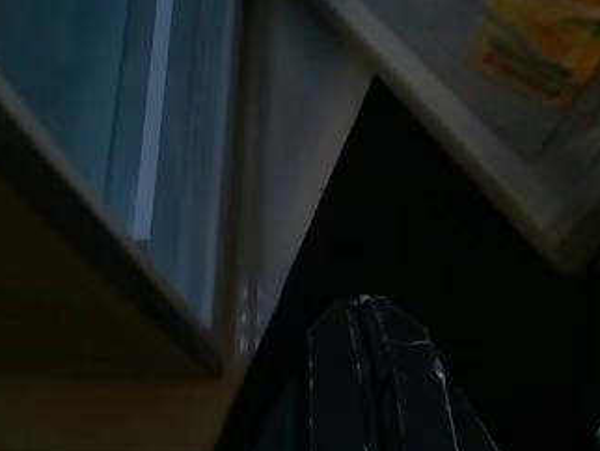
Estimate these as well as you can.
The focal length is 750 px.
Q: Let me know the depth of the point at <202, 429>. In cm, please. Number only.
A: 72.6
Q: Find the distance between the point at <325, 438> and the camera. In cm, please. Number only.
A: 7.8
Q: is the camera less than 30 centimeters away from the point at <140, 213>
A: No.
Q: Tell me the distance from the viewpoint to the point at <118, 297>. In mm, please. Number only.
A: 413
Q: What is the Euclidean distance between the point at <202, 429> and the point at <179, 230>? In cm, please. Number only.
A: 20.8
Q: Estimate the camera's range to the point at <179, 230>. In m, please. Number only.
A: 0.648
